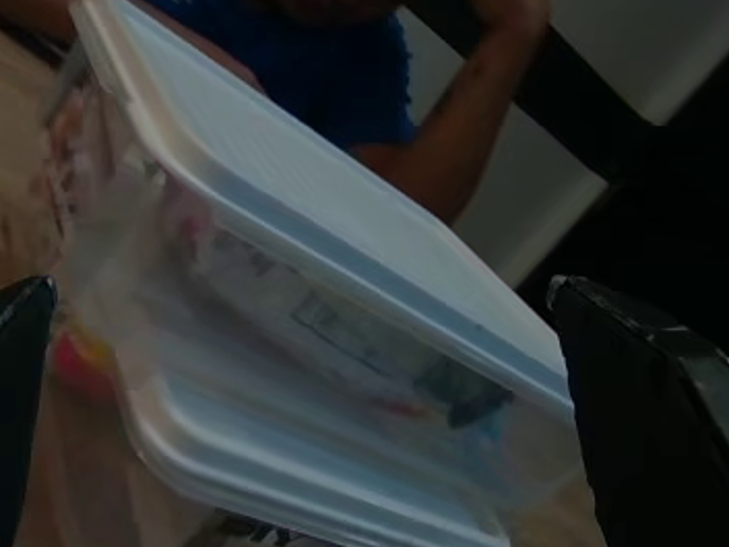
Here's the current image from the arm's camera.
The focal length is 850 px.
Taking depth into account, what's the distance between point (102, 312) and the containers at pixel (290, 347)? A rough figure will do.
2 inches
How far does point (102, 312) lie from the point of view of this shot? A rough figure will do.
8 inches
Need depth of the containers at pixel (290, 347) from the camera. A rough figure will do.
9 inches
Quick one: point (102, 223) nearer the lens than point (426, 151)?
yep
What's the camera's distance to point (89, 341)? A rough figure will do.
9 inches
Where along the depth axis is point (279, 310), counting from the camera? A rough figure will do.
9 inches
